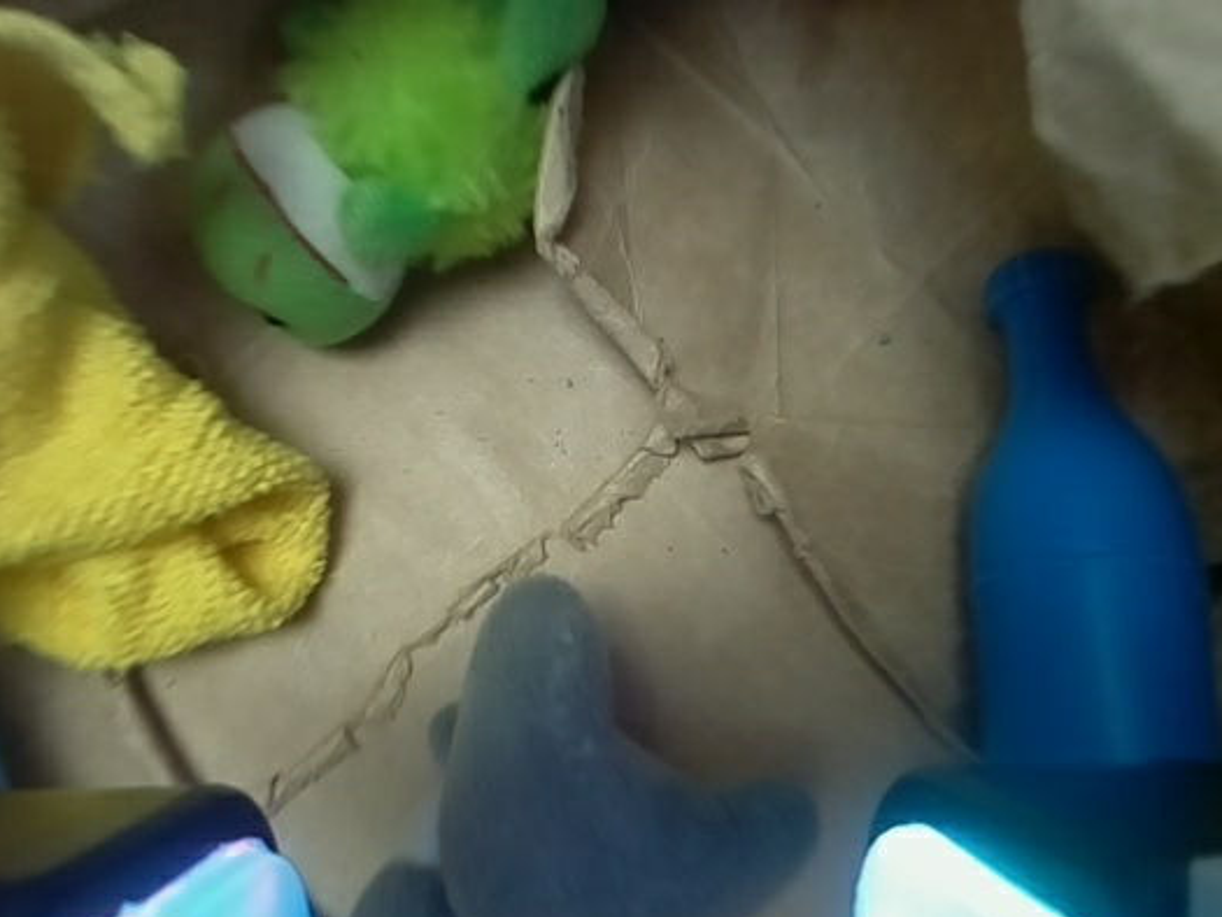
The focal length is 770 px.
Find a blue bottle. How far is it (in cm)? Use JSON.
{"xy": [1078, 571], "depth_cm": 10.7}
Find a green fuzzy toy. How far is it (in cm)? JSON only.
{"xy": [380, 140], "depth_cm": 10.7}
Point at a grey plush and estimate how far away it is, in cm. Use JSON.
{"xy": [566, 827], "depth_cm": 9.1}
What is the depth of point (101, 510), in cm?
10.4
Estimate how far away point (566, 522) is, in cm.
13.5
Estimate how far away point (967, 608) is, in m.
0.135
